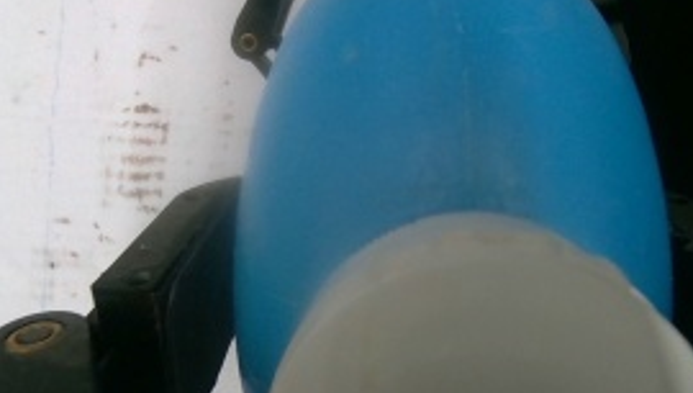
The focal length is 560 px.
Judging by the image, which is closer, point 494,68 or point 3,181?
point 494,68

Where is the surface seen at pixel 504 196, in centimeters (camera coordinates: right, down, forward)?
(2.1, 0.0, 7.3)

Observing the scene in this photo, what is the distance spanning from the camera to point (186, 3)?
0.365 metres

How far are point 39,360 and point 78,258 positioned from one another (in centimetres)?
35.3

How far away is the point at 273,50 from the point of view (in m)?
0.158

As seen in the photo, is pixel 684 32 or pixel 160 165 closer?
pixel 160 165

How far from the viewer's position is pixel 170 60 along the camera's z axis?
0.369m

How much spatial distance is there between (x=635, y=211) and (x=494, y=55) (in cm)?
3.2

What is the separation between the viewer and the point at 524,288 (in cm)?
4.9

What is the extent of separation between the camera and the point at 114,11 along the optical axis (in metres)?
0.367

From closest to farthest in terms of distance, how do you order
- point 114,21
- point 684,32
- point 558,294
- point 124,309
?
point 558,294 < point 124,309 < point 114,21 < point 684,32

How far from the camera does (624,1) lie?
42.6 centimetres

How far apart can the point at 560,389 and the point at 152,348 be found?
5.0 centimetres

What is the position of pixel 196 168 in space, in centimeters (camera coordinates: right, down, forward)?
(-10.0, -1.9, 37.6)

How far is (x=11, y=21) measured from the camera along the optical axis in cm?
37.1

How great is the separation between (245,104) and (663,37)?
0.327m

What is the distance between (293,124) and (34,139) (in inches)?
14.01

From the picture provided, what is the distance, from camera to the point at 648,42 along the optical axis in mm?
426

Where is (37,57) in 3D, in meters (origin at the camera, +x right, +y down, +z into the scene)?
(-0.204, -0.092, 0.373)

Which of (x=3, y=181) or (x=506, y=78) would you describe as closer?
(x=506, y=78)

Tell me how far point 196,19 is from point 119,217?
0.466 ft

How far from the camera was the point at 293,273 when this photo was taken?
0.083 meters

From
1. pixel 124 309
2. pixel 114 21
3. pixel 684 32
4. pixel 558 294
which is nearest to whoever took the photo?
pixel 558 294
